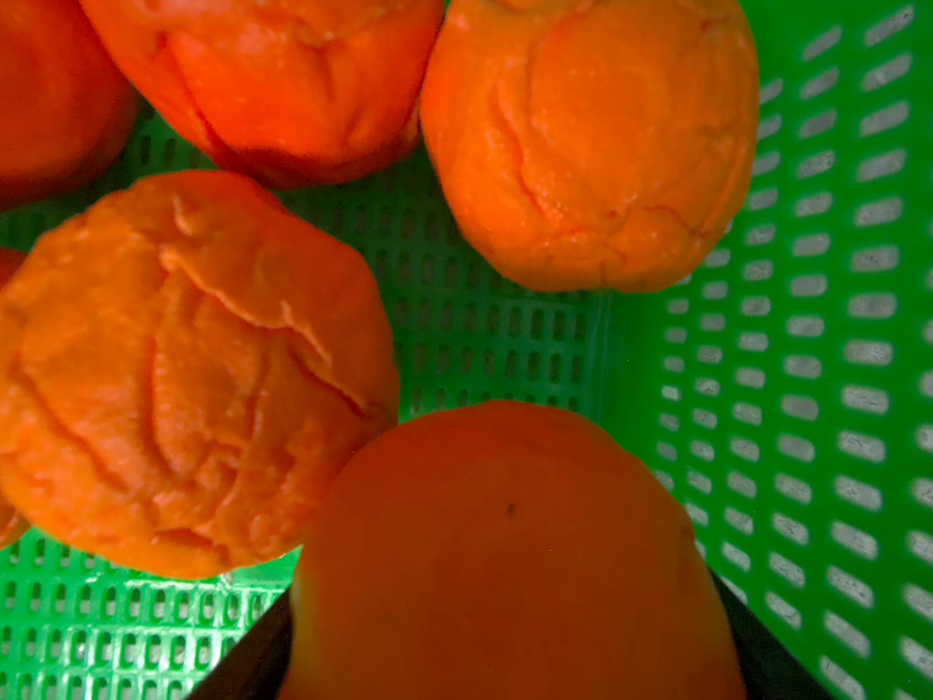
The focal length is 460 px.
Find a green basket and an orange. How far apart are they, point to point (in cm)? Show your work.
Green basket: pixel (873, 390), depth ≈ 7.8 cm
Orange: pixel (593, 77), depth ≈ 7.6 cm
Difference in the image plane ≈ 6.8 cm
Depth difference = 7.8 − 7.6 = 0.2 cm
Straight-line distance = √(difference in the image plane² + depth difference²) = √(6.8² + 0.2²) = 6.8 cm
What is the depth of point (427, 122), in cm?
9.1
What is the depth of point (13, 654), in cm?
12.3
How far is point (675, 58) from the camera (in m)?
0.08
